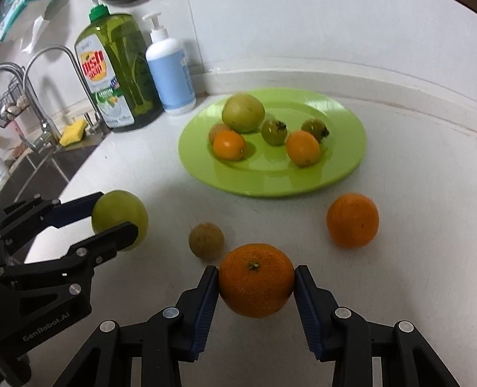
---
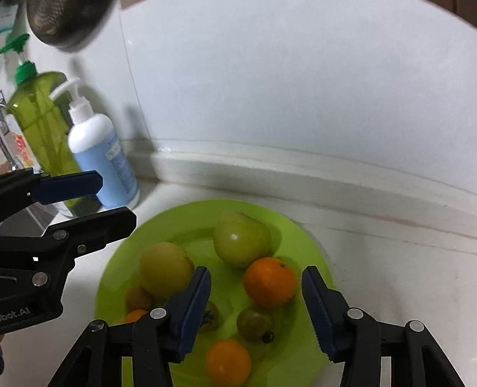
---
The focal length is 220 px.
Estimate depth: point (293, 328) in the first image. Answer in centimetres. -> 12.4
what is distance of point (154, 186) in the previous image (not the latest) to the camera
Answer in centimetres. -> 24.3
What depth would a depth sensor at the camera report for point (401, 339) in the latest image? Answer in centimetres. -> 5.2
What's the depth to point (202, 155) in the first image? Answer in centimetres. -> 23.9
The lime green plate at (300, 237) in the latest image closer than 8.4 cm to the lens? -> Nope
